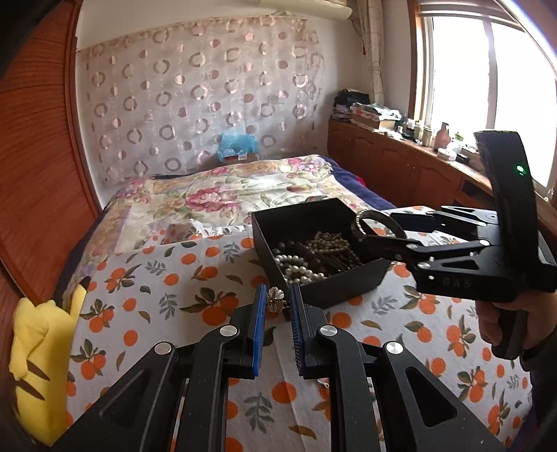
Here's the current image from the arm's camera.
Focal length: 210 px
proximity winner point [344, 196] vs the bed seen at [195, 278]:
The bed seen at [195, 278].
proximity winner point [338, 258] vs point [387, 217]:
Point [387, 217].
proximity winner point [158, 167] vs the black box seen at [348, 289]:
The black box seen at [348, 289].
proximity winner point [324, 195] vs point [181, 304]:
Point [181, 304].
